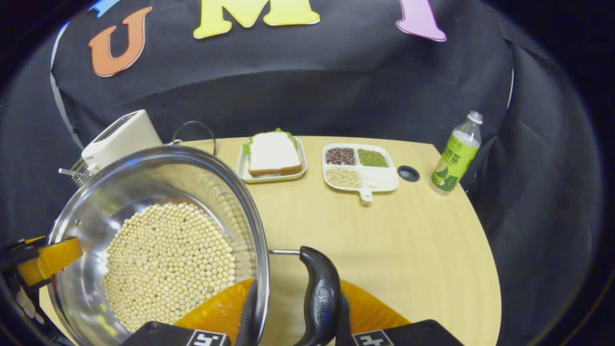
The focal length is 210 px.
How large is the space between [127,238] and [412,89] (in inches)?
30.67

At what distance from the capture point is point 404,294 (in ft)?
0.799

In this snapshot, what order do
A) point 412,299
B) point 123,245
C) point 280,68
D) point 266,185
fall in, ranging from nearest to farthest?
point 123,245 → point 412,299 → point 266,185 → point 280,68

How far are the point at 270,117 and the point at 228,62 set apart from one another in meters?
0.241

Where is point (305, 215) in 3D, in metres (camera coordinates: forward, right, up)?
(0.366, -0.002, -0.086)

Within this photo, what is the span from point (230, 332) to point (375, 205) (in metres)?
0.361

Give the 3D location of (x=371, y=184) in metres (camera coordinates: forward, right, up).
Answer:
(0.411, 0.129, -0.024)

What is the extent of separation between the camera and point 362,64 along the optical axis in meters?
0.520

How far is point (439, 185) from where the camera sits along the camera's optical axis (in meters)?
0.395

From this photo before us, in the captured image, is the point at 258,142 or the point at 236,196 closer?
the point at 236,196

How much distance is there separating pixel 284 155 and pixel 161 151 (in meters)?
0.286

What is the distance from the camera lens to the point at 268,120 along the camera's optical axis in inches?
25.56

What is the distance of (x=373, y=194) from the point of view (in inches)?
15.93

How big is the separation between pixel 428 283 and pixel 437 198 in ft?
0.711

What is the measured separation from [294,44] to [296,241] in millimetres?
558

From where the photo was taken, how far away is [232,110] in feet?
2.012

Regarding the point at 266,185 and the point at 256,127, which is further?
the point at 256,127

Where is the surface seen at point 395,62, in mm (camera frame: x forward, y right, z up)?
(504, 264, 379)

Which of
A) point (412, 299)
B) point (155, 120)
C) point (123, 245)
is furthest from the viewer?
point (155, 120)

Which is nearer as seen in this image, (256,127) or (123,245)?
(123,245)

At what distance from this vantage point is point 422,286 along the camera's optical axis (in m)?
0.250

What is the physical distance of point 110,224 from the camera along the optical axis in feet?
0.564

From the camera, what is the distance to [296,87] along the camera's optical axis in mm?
575
